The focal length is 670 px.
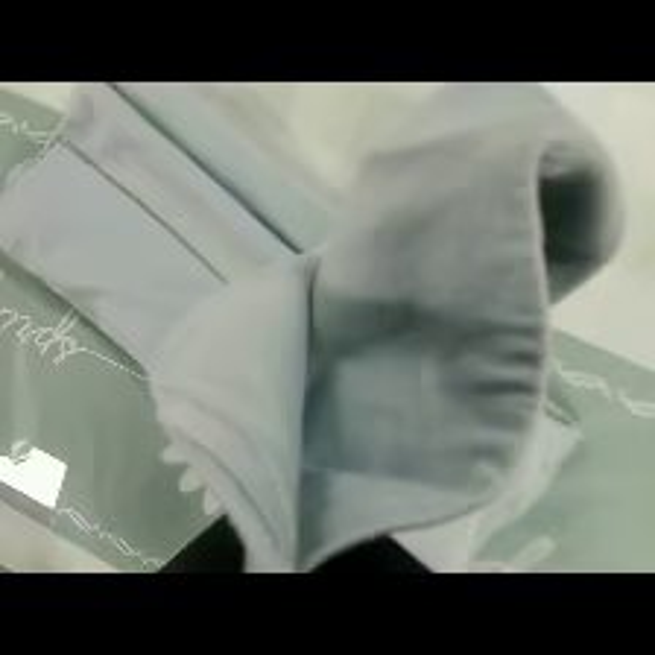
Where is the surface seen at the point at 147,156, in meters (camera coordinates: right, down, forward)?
(-0.084, -0.127, 0.411)

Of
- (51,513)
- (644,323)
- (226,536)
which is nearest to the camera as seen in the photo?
(226,536)

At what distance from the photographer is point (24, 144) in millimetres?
435

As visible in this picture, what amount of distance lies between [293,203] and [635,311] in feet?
0.645

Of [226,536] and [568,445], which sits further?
[568,445]

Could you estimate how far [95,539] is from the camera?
0.485 meters

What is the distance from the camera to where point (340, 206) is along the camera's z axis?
388mm

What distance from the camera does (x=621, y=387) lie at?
1.197 feet

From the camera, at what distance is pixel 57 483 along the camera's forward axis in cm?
48.3

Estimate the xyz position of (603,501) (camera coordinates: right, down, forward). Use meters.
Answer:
(0.180, 0.078, 0.379)

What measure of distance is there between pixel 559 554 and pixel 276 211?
26.1 centimetres

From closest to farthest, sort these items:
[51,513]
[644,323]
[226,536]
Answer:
[226,536] < [644,323] < [51,513]

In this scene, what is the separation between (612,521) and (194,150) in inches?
12.83

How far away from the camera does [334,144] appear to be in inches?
15.05

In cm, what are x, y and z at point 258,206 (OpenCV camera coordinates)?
(-1.5, -9.5, 40.4)

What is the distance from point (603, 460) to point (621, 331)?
7.3cm

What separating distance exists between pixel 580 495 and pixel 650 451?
0.044 meters

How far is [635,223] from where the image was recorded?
0.346 metres

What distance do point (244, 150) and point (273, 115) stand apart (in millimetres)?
26

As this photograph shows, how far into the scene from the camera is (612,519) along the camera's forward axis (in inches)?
14.91

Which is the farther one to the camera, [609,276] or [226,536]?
[609,276]

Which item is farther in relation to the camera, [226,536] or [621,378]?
[621,378]

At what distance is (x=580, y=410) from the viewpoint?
37.3 cm
